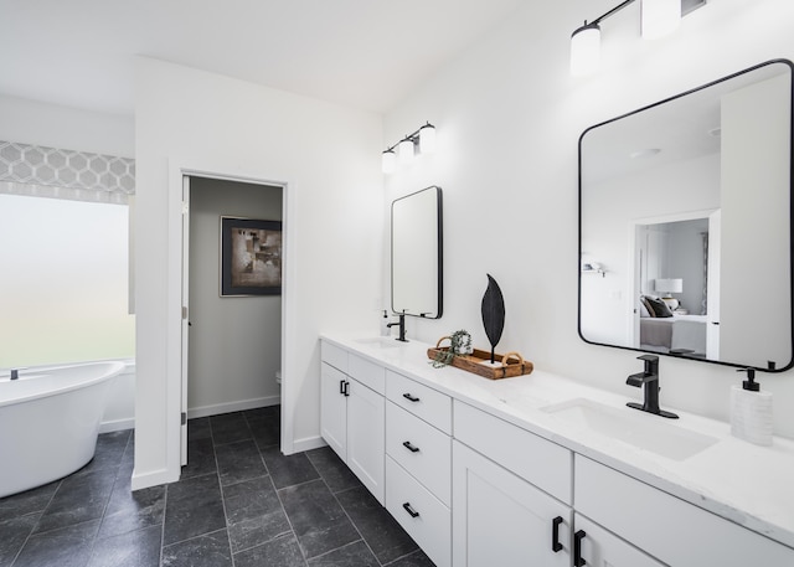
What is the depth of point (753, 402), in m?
1.06
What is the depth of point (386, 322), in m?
2.92
